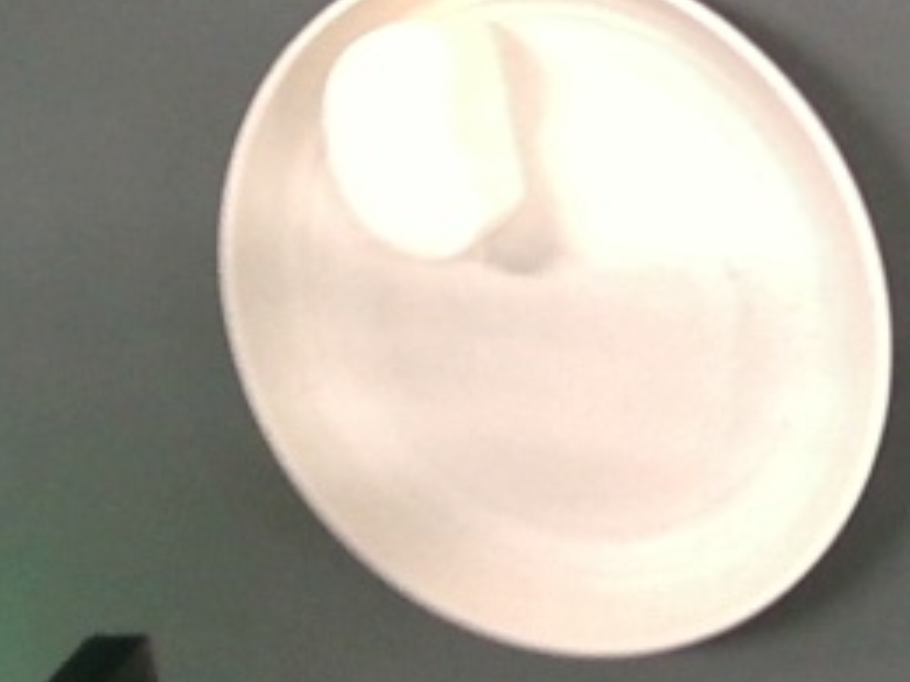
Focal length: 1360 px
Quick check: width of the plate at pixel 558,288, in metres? About 0.198 m.
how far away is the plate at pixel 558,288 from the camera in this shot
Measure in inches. About 14.9 in.
